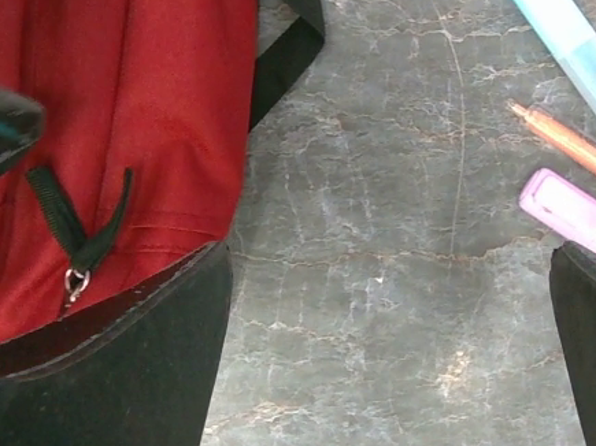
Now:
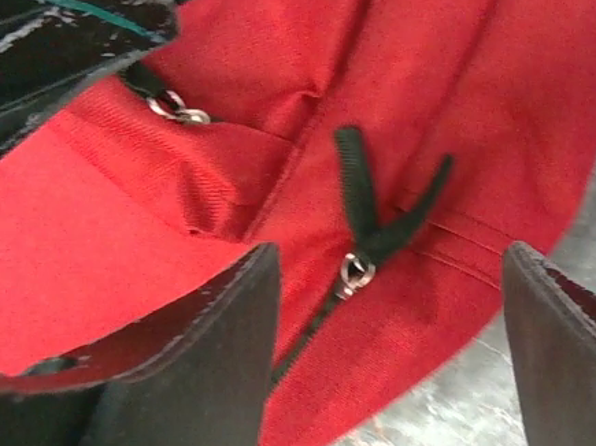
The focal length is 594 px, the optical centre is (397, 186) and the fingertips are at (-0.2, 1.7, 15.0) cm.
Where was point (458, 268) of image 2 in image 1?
[163, 252]
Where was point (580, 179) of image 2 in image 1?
[232, 159]
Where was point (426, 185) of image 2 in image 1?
[117, 200]
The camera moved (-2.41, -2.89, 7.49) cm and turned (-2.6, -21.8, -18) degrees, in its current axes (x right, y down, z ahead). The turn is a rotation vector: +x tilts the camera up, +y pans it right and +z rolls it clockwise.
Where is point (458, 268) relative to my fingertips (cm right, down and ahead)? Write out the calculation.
In image 1: (163, 252)
Lens distortion: small
Without the rotation = (163, 252) rotated by (2.6, 21.8, 18) degrees = (393, 185)
Disparity in y = 185 - 268 = -83 px
Pixels from centre = 185 - 186 = -1 px
Depth = (focal length * move down - pixels from centre * move ahead) / disparity = (594 * (-2.89) - (-1) * 7.49) / (-83) = (-1716.66 - (-7.49)) / (-83) = -1709.17 / (-83) = 20.6 cm
Right of the camera = (x - centre x) * depth / focal length = (458 - 397) * 20.6 / 594 = 2.1 cm
Down from the camera = (y - centre y) * depth / focal length = (268 - 186) * 20.6 / 594 = 2.8 cm
Offset = (right, down, depth) - fingertips = (2.1, 2.8, 20.6) - (-0.2, 1.7, 15.0) = (2.3, 1.1, 5.6) cm
If I closed now, would that point be between the fingertips? no
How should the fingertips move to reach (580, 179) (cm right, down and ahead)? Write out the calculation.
In image 1: (232, 159)
Lens distortion: small
Without the rotation = (232, 159) rotated by (2.6, 21.8, 18) degrees = (479, 120)
Disparity in x = 479 - 580 = -101 px
Pixels from centre = 479 - 397 = 82 px
Depth = (focal length * move right - pixels from centre * move ahead) / disparity = (594 * (-2.41) - 82 * 7.49) / (-101) = (-1431.54 - 614.18) / (-101) = -2045.72 / (-101) = 20.3 cm
Right of the camera = (x - centre x) * depth / focal length = (580 - 397) * 20.3 / 594 = 6.3 cm
Down from the camera = (y - centre y) * depth / focal length = (179 - 186) * 20.3 / 594 = -0.2 cm
Offset = (right, down, depth) - fingertips = (6.3, -0.2, 20.3) - (-0.2, 1.7, 15.0) = (6.5, -1.9, 5.3) cm
If I closed now, would that point be between the fingertips? no
